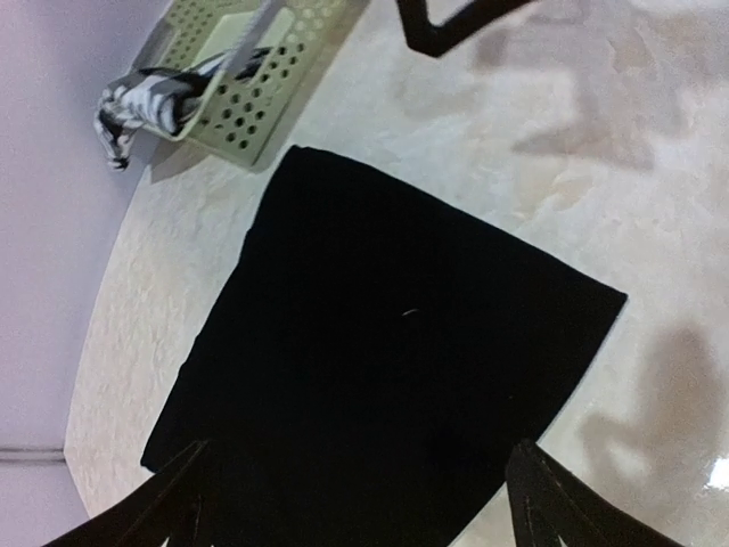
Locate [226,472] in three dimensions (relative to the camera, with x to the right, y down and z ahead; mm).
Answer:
(-101, 152, 248)

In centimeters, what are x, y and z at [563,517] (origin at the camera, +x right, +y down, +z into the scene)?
(4.2, 5.2, 6.2)

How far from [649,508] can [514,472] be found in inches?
5.19

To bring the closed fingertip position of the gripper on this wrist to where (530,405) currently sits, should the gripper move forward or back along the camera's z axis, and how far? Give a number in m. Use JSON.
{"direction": "forward", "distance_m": 0.086}

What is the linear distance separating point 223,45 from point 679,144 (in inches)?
19.90

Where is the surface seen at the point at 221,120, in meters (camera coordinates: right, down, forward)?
(-0.114, -0.119, 0.285)

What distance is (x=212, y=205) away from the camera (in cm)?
36.0

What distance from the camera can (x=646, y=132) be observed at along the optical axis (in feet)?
0.561

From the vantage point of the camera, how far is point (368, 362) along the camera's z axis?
0.736ft

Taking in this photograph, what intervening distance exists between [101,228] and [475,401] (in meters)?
0.545

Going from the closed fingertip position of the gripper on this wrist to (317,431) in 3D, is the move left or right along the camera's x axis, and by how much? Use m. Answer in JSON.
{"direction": "left", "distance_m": 0.028}

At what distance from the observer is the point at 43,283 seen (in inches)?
17.17

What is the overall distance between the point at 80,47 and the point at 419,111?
44.6 centimetres

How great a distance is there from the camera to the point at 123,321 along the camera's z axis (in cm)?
42.2

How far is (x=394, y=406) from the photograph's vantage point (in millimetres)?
213

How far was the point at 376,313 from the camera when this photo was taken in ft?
0.749

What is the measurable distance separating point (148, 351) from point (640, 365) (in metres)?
0.436

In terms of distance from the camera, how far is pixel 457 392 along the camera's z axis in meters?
0.200

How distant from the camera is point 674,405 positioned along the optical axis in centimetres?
14.0

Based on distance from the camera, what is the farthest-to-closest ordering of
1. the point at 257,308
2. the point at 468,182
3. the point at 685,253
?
1. the point at 257,308
2. the point at 468,182
3. the point at 685,253

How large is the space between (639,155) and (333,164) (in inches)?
7.71

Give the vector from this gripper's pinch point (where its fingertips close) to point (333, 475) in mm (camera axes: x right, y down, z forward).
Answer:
(-18, 75, 123)

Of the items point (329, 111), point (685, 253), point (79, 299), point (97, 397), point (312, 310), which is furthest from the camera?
point (79, 299)

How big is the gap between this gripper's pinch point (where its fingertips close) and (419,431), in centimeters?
12.2

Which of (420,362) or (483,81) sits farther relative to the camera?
(483,81)

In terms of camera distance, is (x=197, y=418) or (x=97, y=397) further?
(x=97, y=397)

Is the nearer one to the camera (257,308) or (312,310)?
(312,310)
